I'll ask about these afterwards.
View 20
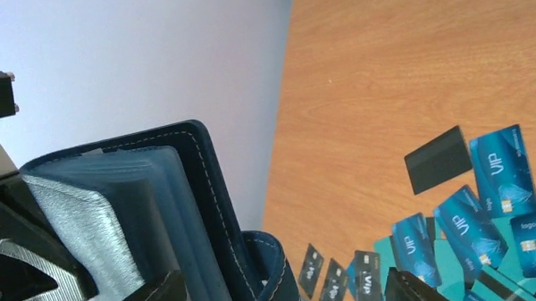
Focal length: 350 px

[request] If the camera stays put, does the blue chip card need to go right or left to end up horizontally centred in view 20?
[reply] left
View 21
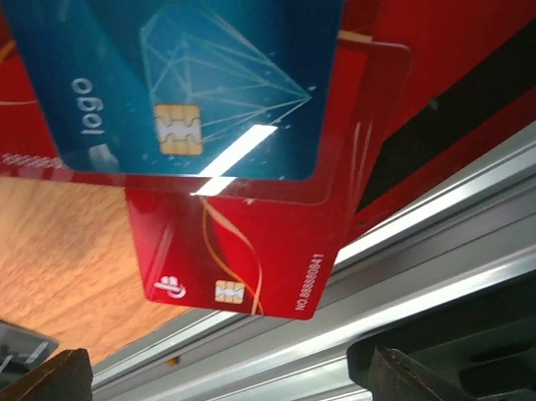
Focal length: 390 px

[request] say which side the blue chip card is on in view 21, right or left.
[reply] left
